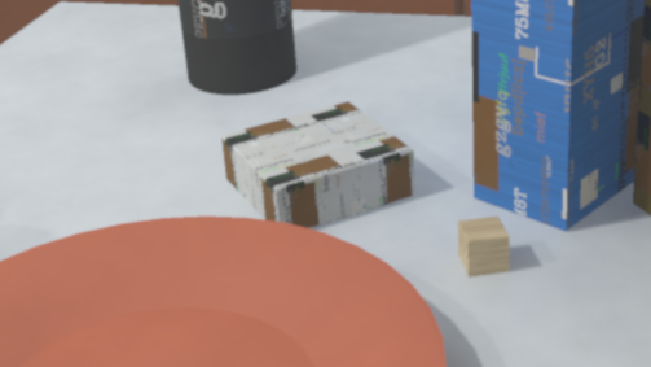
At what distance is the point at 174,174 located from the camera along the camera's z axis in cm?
68.5

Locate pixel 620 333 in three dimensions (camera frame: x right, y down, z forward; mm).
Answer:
(131, 67, 519)

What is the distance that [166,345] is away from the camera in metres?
0.53

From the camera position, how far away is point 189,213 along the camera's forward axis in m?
0.64

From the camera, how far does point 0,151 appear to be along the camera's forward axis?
0.73 meters

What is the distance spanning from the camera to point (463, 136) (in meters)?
0.70

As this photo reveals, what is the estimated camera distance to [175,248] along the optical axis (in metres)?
0.58

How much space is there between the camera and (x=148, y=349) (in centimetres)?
52.7

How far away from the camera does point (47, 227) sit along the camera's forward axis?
25.19 inches

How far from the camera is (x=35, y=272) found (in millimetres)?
563

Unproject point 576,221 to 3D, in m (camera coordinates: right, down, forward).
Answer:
(0.129, 0.019, 0.603)
